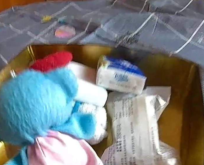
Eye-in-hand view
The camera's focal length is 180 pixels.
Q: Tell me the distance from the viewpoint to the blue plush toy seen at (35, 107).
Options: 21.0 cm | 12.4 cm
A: 12.4 cm
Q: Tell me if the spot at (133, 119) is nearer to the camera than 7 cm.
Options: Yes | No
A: No
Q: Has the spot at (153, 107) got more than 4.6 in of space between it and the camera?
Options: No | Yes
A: Yes
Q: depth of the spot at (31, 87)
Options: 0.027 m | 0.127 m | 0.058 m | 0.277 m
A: 0.127 m
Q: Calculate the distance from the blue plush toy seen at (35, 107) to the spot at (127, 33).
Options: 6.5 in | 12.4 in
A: 12.4 in
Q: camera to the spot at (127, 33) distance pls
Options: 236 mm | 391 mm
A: 391 mm
